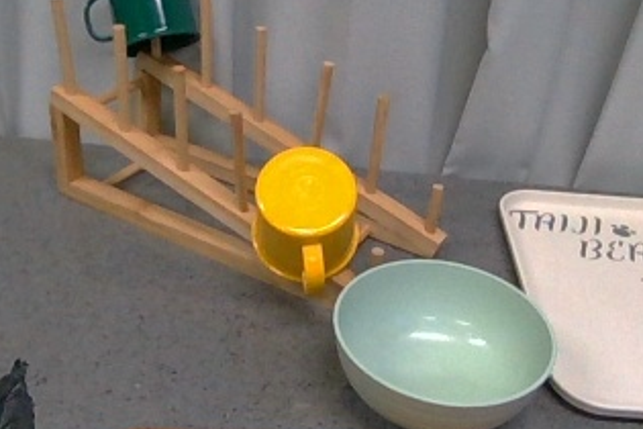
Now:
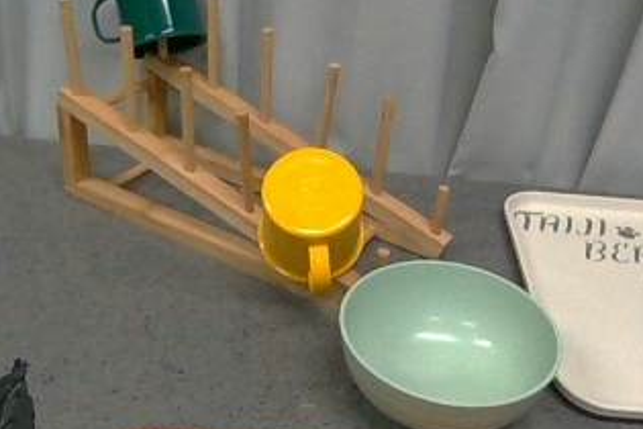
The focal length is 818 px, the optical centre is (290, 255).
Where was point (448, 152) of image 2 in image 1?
[442, 150]
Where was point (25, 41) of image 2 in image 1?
[18, 40]
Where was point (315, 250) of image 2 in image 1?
[309, 249]
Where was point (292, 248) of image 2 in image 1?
[286, 247]
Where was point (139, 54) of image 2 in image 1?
[132, 52]
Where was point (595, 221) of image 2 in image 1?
[590, 219]
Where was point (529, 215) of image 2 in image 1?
[524, 213]
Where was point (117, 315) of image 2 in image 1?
[110, 315]
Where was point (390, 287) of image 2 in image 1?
[385, 286]
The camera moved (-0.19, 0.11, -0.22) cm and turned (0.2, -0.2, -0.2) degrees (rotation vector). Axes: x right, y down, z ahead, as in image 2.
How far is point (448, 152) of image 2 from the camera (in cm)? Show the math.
Same point in image 1: (442, 150)
Lens distortion: small
With the camera's turn undone = (442, 150) rotated by (-0.2, 0.2, 0.2) degrees = (445, 153)
Parallax in x = 445 - 448 = -3 px, too small to triangulate
Estimated depth ≈ 77.5 cm
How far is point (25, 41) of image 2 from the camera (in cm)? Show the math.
Same point in image 1: (18, 40)
Lens distortion: small
With the camera's turn undone = (18, 40) rotated by (-0.2, 0.2, 0.2) degrees = (22, 42)
Parallax in x = 22 - 25 = -3 px, too small to triangulate
Estimated depth ≈ 75.6 cm
